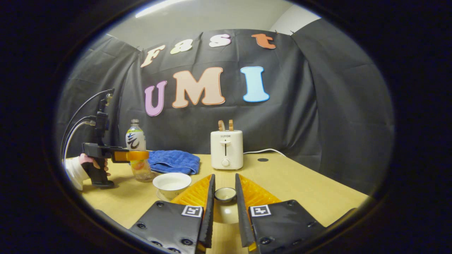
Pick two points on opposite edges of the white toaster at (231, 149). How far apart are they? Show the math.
True span ≈ 13.4 cm
Endpoints: (211, 150), (242, 149)
Apparent span = sqrt((242 - 211)^2 + (150 - 149)^2) = 31 px
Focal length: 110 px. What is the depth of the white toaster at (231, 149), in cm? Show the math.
Distance = focal length * true span / apparent span = 110 * 13.4 / 31 = 47.5 cm
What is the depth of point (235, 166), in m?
0.447
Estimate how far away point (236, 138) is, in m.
0.456
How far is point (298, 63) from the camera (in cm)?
66.1
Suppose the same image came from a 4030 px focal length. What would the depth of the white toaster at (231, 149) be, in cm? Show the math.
Distance = focal length * true span / apparent span = 4030 * 13.4 / 31 = 1742.0 cm
